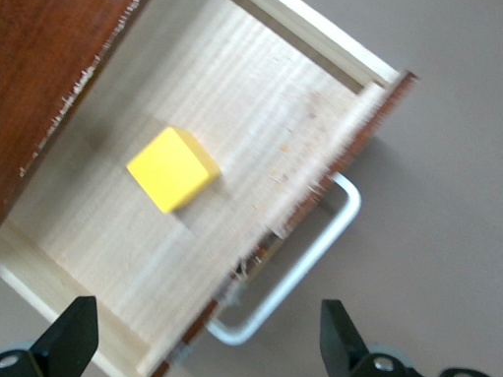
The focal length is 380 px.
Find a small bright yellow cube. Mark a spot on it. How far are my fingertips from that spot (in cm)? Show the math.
Where the fingertips would meet: pixel (212, 308), depth ≈ 16.4 cm
Small bright yellow cube: pixel (172, 167), depth ≈ 29.3 cm
Ahead = object depth - fingertip depth = 29.3 - 16.4 = 12.9 cm
Right of the fingertips ≈ -3.9 cm
Down from the fingertips ≈ -6.1 cm
Straight-line distance = √(ahead² + right² + down²) = √(12.9² + (-3.9)² + (-6.1)²) = 14.8 cm
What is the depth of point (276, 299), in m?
0.302
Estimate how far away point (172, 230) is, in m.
0.346
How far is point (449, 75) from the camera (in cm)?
40.5
